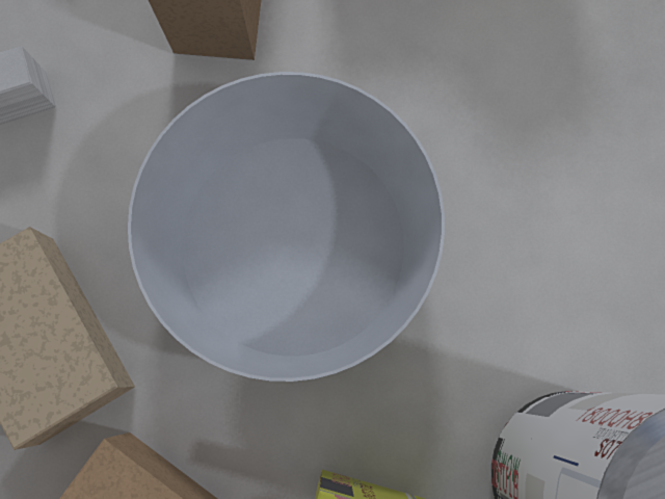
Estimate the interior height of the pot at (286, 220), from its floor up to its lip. Approximately 1.8 inches
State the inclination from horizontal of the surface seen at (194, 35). Approximately 90 degrees
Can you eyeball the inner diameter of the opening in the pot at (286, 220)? Approximately 4.4 inches
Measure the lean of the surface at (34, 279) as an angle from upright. Approximately 90 degrees
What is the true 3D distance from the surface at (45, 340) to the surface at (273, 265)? Approximately 3.7 inches
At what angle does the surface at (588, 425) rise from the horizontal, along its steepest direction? Approximately 90 degrees
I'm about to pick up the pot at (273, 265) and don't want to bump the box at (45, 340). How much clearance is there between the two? Approximately 1.2 inches
